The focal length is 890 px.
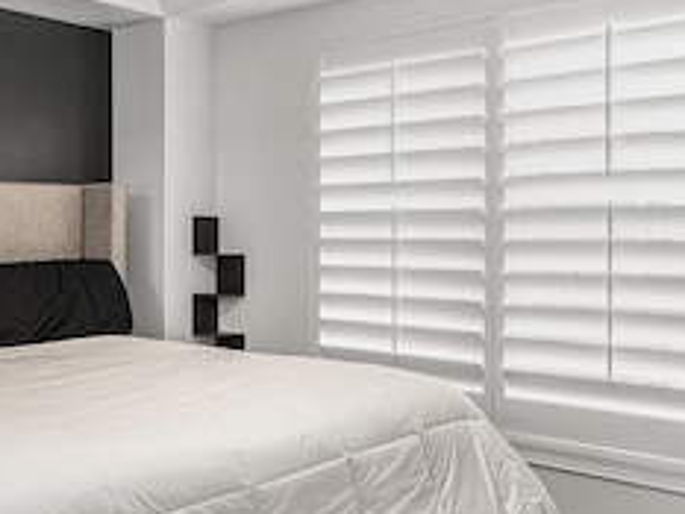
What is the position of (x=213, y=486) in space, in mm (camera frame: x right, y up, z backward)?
(-270, -469, -1800)

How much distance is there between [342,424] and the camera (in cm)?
224

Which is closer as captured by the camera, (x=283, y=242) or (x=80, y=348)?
(x=80, y=348)

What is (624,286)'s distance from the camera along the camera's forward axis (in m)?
3.53

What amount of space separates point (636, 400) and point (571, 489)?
1.49 ft

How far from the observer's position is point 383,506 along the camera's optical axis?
2.25 meters

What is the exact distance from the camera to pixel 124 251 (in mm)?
4567

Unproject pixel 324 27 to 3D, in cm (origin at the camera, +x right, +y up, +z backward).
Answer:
(-11, 109, -432)

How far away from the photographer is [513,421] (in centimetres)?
382

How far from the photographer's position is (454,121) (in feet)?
12.8

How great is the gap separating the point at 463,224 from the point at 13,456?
2.57 m

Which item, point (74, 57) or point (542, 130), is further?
point (74, 57)

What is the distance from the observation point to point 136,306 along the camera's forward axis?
4581 mm

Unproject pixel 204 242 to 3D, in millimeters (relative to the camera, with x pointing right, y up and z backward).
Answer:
(-744, 78, -4644)

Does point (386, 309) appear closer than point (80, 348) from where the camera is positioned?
No

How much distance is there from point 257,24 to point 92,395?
105 inches

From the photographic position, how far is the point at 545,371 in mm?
3723

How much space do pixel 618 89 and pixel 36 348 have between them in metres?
2.42

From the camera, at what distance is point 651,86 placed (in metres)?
3.48

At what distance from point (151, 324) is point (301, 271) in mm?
830

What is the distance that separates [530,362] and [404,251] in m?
0.71
